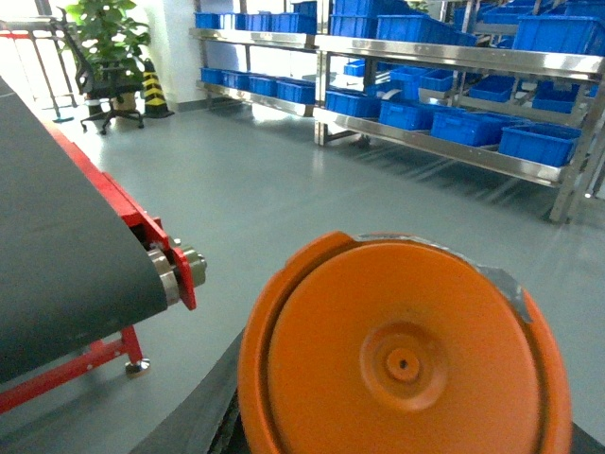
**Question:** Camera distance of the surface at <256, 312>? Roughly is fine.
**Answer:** 7 cm.

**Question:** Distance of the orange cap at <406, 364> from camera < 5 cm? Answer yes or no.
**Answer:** No.

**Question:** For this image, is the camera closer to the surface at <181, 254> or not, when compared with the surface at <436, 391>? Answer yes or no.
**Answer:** No.

